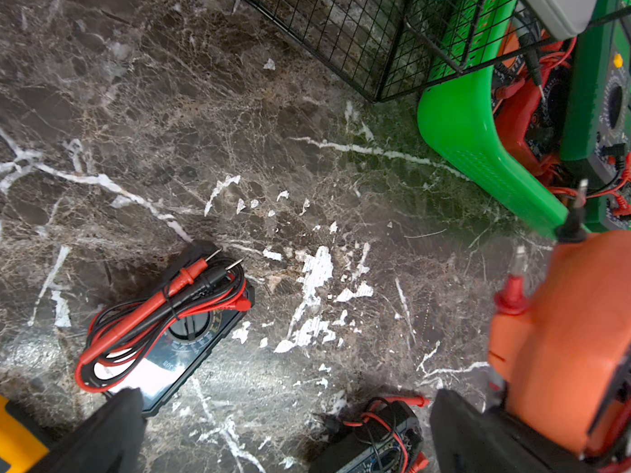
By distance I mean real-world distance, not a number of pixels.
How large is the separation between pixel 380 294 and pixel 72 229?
0.285 metres

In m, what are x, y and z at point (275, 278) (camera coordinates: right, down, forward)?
(-0.038, 0.036, 0.276)

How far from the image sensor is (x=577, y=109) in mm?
322

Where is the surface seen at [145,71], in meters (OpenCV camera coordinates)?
(-0.122, -0.111, 0.206)

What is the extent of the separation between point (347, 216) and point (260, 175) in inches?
3.86

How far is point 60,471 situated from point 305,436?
0.978 feet

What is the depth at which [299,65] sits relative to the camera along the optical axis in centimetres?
26.4

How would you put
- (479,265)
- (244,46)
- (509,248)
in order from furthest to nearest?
(509,248) → (479,265) → (244,46)

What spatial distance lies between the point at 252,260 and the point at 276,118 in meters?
0.117

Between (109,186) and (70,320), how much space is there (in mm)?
93

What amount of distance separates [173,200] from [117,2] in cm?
13.0

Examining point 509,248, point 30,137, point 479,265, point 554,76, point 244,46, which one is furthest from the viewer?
point 509,248

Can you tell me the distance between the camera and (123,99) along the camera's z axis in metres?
0.201

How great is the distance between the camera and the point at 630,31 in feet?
1.140

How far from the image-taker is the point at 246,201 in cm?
25.4

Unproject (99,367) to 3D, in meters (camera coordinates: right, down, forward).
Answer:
(-0.137, 0.078, 0.181)

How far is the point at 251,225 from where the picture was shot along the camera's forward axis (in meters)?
0.259

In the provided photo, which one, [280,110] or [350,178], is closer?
[280,110]

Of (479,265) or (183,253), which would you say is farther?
(479,265)

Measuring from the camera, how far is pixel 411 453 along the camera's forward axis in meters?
0.311

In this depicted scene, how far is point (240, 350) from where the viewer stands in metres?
0.267

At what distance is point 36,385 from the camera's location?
194 mm

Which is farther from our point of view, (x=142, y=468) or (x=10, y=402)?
(x=142, y=468)
